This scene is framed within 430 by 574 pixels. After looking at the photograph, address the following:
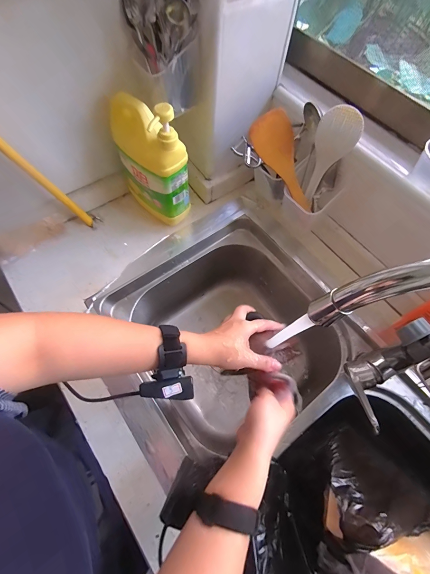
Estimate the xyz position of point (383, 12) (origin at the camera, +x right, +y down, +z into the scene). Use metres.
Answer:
(0.345, -0.561, 0.568)

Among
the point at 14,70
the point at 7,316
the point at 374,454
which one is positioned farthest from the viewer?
the point at 14,70

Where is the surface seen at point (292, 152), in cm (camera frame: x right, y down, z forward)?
(14.1, -24.6, 50.9)

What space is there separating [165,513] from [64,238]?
0.53 metres

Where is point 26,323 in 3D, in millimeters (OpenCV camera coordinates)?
(-194, 38, 285)

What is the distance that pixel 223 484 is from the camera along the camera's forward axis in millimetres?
317

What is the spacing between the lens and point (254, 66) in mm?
467

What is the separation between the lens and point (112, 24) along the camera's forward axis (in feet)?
1.45

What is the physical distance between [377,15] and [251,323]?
2.270ft

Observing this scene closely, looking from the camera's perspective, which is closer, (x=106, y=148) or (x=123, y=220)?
(x=123, y=220)

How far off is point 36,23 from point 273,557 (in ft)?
2.56

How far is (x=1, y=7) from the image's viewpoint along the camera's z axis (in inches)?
13.65

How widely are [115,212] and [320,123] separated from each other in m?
0.45

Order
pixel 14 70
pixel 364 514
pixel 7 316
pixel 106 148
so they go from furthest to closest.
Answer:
pixel 106 148 → pixel 14 70 → pixel 364 514 → pixel 7 316

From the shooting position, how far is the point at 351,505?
32.2 cm

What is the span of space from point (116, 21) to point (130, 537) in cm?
77.2

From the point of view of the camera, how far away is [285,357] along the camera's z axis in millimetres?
405

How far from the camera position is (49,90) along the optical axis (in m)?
0.54

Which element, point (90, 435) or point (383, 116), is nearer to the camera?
point (90, 435)

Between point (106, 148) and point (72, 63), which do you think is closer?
point (72, 63)

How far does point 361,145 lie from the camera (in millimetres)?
474

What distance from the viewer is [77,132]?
0.69 m

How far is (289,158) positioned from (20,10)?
437 mm
